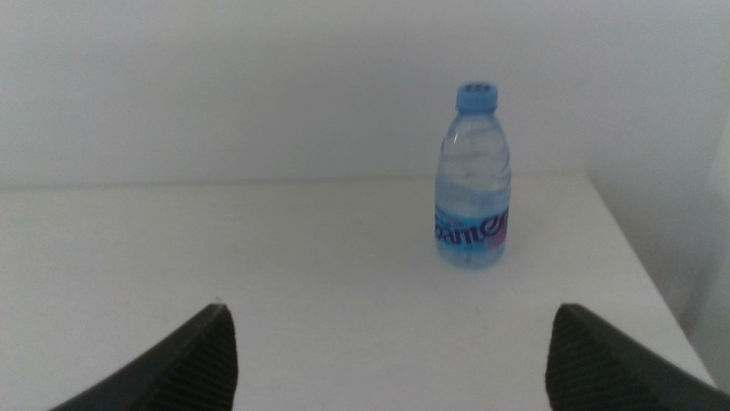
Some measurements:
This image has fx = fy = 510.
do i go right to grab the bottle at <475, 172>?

Yes

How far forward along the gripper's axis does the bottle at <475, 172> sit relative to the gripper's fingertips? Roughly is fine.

0.31 m forward.

